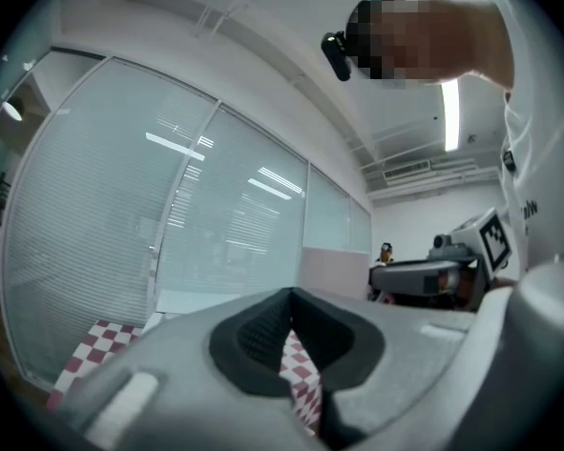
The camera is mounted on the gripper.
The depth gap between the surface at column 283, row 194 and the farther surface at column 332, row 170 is 70 centimeters.
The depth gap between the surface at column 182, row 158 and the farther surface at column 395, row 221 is 201 centimeters.
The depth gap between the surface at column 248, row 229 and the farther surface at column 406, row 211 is 156 centimeters.
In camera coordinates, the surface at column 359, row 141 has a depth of 264 centimeters.
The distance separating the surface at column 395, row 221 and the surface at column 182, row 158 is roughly 394 centimeters.
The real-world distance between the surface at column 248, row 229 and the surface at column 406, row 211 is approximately 354 centimeters.
